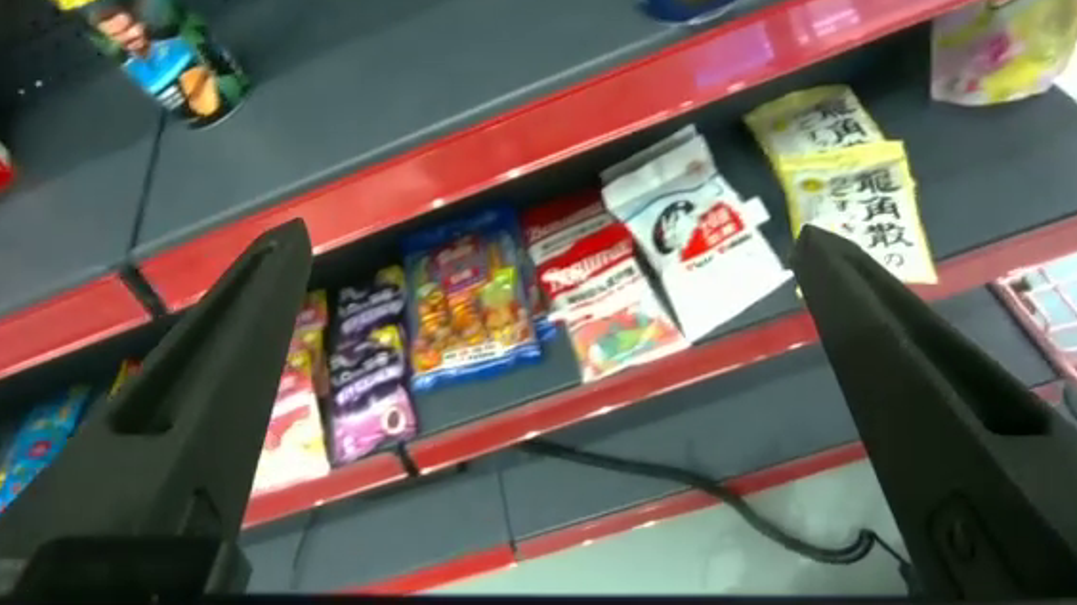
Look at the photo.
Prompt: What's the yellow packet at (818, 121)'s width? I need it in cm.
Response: 13

